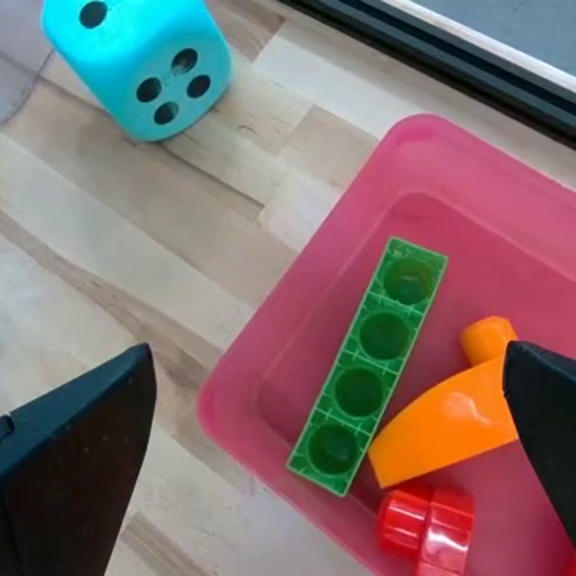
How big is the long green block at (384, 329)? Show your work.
True size ≈ 12.6 cm
Edge pixels: (315, 482), (422, 248)
Size in the image = √((422 − 315)² + (482 − 248)²) = 257 px
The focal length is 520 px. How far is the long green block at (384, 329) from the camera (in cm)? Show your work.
Distance from the camera = focal length × true size ÷ size in the image = 520 × 12.6 ÷ 257 = 25.5 cm
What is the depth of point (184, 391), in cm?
30.7
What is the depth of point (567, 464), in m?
0.087
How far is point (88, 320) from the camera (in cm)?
32.7
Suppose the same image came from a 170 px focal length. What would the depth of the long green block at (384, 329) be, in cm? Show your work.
Distance from the camera = focal length × true size ÷ size in the image = 170 × 12.6 ÷ 257 = 8.3 cm
